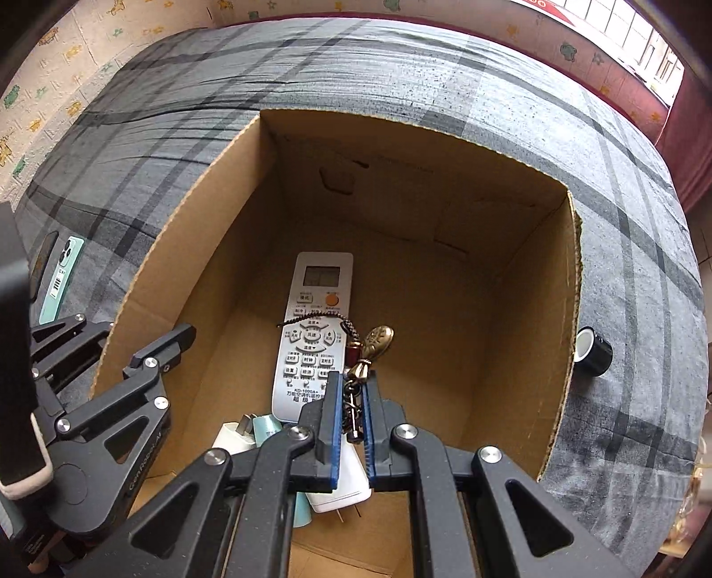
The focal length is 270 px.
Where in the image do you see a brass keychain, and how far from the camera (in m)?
(370,351), 0.119 m

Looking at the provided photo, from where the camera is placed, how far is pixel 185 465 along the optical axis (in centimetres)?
17.7

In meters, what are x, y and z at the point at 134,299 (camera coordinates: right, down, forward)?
(-0.116, -0.005, 0.113)

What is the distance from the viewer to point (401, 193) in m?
0.184

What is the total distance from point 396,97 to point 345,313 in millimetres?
332

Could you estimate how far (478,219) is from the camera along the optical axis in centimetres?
17.4

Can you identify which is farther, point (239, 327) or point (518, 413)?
point (239, 327)

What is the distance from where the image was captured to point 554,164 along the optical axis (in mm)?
260

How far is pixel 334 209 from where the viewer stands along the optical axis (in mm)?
227

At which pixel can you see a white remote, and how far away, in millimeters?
(316, 329), 191 millimeters

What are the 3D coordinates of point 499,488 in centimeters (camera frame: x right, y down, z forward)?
(3.7, 4.5, 5.0)

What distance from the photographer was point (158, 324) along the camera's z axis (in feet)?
0.432

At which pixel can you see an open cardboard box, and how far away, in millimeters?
(214, 231), 153 millimeters

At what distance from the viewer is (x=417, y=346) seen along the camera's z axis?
20.0 cm

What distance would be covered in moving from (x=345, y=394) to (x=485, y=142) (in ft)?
1.110

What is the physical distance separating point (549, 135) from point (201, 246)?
488mm

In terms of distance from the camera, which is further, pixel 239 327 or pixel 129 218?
pixel 129 218

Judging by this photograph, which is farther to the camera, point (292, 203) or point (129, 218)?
point (129, 218)

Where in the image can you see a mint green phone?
(60,276)

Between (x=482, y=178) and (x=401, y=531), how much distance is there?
25.4 cm

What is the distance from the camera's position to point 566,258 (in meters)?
0.108
